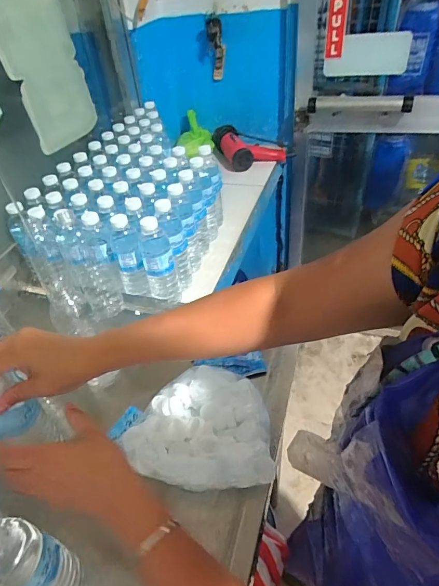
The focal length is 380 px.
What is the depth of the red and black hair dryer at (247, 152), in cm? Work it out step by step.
Opposite edges: (214, 131), (285, 161)
True span ≈ 27.0 cm
Apparent span = √((285 − 214)² + (161 − 131)²) = 77 px
Depth = focal length × true span ÷ apparent span = 380 × 27.0 ÷ 77 = 133.2 cm
